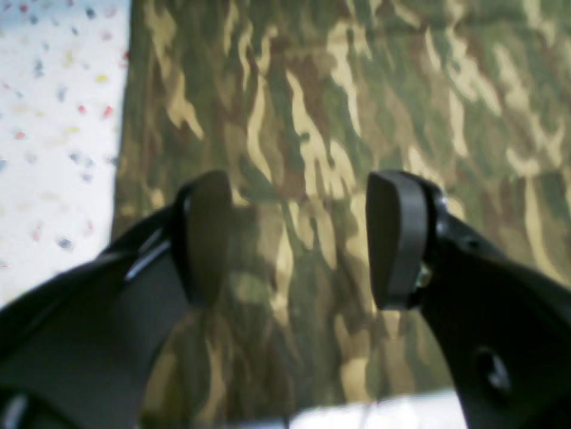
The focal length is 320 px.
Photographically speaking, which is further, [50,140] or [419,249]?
[50,140]

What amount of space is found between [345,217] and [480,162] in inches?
3.73

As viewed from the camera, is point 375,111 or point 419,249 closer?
point 419,249

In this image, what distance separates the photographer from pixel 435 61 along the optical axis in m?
0.23

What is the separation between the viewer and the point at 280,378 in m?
0.17

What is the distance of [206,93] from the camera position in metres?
0.24

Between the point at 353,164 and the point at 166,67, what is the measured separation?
0.16m

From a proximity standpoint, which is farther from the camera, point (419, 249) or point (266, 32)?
point (266, 32)

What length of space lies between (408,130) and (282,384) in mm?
173

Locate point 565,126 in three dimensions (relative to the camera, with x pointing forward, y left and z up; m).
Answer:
(0.199, -0.184, 0.058)

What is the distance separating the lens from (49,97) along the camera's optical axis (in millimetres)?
249

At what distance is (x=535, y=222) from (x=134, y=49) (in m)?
0.30

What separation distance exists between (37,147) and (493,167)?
1.007 feet

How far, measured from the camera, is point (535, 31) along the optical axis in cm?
22.4

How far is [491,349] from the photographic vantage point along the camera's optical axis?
0.06 metres

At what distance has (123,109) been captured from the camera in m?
0.24

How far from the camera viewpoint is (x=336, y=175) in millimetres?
206

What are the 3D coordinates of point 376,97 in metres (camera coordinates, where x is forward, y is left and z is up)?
(0.222, -0.063, 0.081)

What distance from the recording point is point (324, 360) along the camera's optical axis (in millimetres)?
172

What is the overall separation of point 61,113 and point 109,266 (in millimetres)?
229

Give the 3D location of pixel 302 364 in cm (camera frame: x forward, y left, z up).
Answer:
(17.2, -0.9, -8.1)
